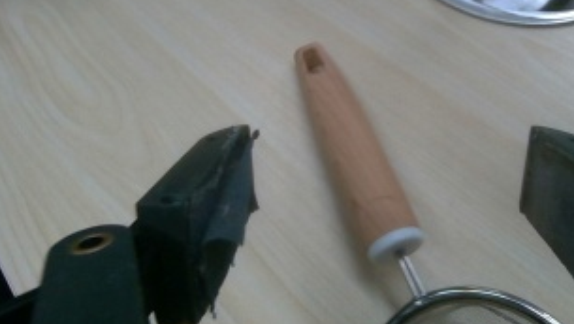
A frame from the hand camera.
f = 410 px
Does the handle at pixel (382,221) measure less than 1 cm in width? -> No.
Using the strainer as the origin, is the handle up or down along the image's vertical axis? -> up
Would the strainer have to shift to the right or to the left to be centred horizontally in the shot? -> left
